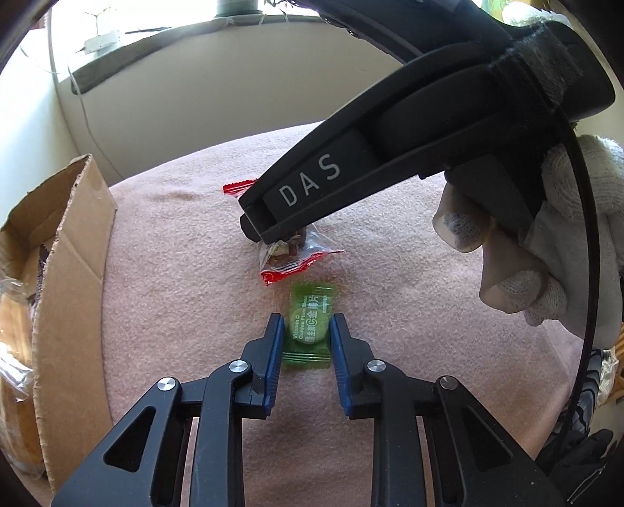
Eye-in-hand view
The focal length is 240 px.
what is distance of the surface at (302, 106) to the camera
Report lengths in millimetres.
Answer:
approx. 632 millimetres
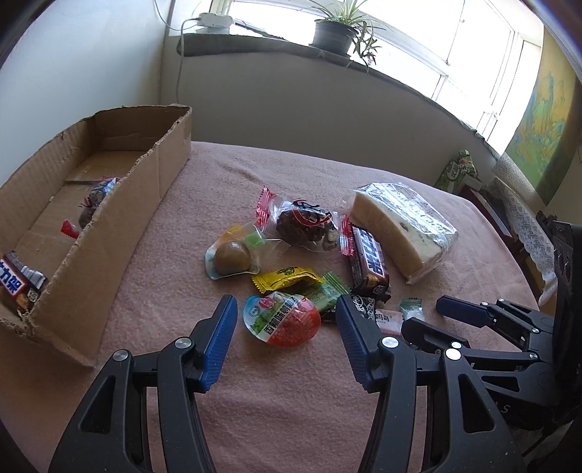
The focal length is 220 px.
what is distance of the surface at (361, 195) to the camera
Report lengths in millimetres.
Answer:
approx. 216 millimetres
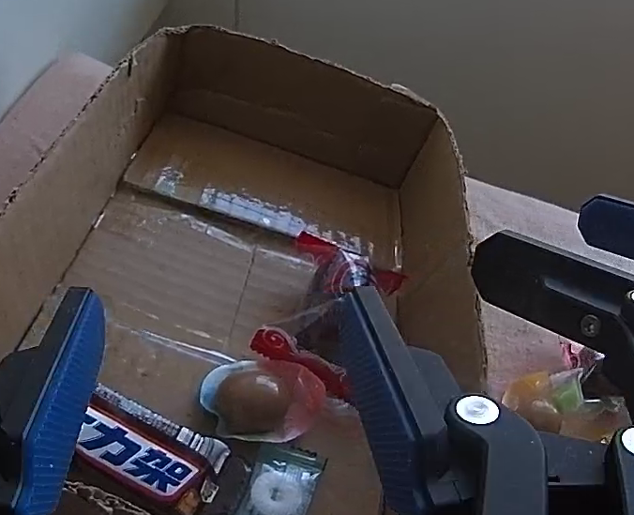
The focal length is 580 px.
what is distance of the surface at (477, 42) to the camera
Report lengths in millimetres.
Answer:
approx. 740 millimetres
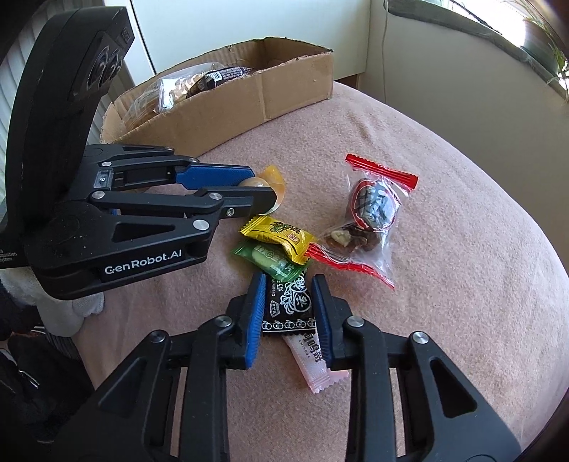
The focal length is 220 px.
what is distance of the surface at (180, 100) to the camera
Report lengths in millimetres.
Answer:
approx. 162 millimetres
